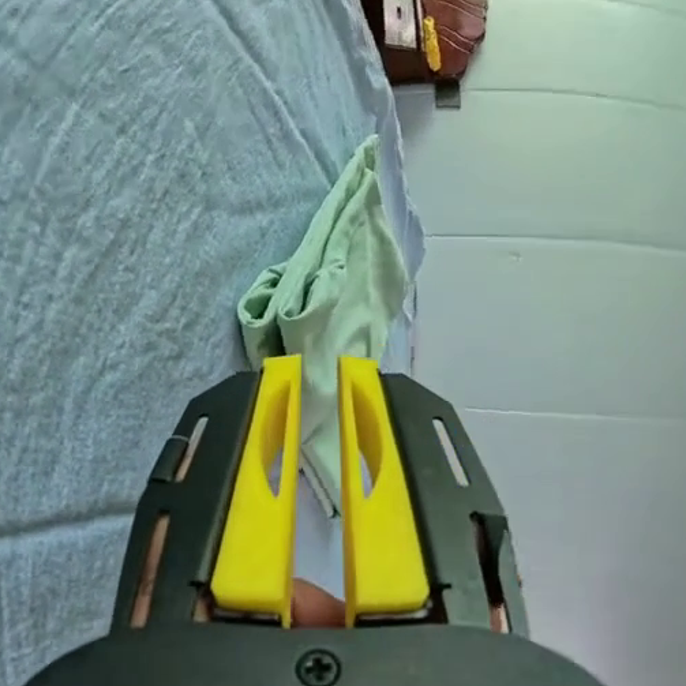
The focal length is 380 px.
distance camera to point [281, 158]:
28.2 centimetres
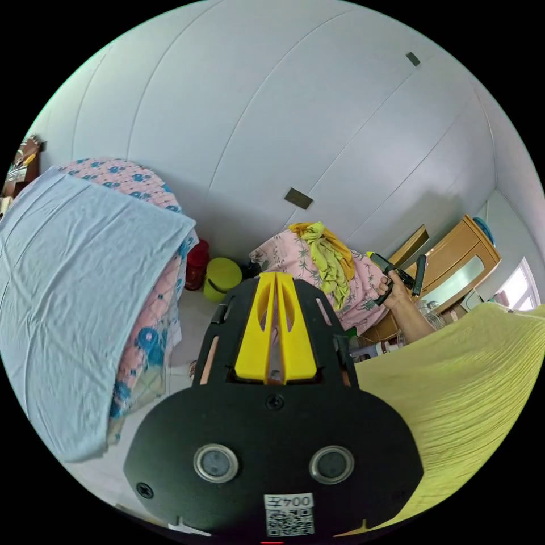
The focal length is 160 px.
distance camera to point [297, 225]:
102.0 centimetres
